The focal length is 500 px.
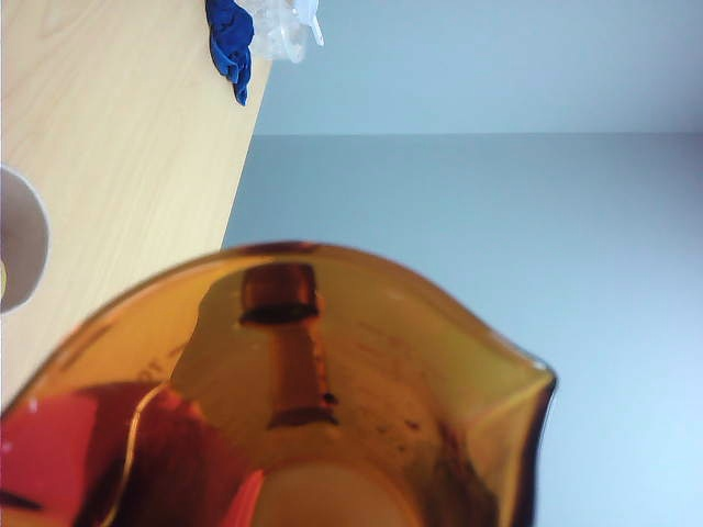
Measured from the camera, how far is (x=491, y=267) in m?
1.86

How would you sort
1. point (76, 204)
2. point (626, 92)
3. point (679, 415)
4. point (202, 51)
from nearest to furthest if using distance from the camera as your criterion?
point (76, 204), point (202, 51), point (679, 415), point (626, 92)

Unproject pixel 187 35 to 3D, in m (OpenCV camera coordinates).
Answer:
(-0.210, -0.279, 0.620)

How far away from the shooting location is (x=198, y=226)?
66.6 cm

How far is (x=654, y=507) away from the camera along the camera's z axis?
1.37 metres

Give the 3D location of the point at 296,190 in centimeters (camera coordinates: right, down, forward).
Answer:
(-27.7, -32.1, 223.7)

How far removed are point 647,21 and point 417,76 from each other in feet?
2.70

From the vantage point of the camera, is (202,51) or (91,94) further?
(202,51)

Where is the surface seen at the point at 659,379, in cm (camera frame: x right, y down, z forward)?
(93.4, 36.3, 155.3)

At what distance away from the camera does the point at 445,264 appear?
1.90 meters

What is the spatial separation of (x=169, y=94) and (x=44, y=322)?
1.011 feet

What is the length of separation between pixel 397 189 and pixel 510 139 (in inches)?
21.60

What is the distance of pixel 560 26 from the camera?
178.8cm

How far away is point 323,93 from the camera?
2.20 metres

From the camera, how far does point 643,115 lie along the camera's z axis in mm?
2038

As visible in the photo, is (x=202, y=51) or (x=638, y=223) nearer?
(x=202, y=51)

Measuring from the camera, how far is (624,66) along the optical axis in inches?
73.72

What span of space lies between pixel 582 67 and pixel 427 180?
715 millimetres

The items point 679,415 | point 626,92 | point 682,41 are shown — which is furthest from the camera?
point 626,92

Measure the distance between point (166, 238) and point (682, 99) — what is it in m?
2.11

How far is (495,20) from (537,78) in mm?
308

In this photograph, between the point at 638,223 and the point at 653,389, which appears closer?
the point at 653,389

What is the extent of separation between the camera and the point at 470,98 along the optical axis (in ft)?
6.87
